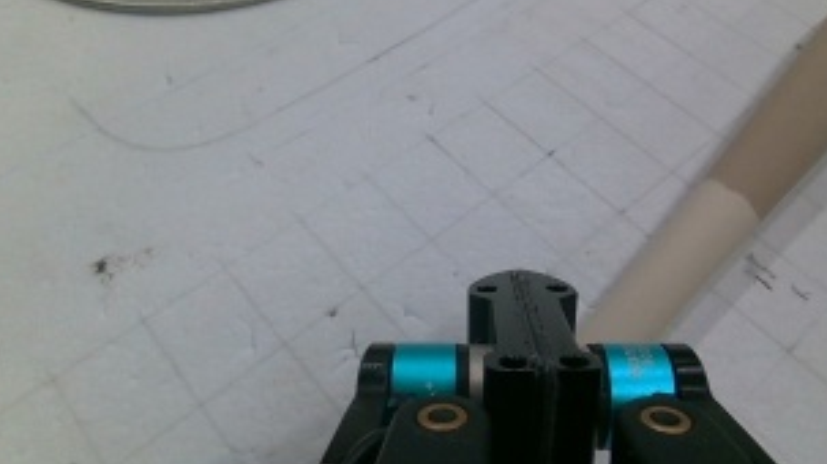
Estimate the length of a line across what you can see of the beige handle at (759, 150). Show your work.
True span: about 1.9 cm
Endpoints: (740, 134), (795, 182)
Span in pixels = sqrt((795 - 740)^2 + (182 - 134)^2) = 73 px
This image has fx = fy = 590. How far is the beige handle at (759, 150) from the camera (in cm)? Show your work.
Depth = focal length * true span / span in pixels = 590 * 1.9 / 73 = 15.4 cm
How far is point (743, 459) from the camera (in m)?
0.061
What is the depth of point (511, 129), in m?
0.154
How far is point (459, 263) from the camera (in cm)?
13.4
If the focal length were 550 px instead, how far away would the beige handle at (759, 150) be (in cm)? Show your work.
Depth = focal length * true span / span in pixels = 550 * 1.9 / 73 = 14.3 cm
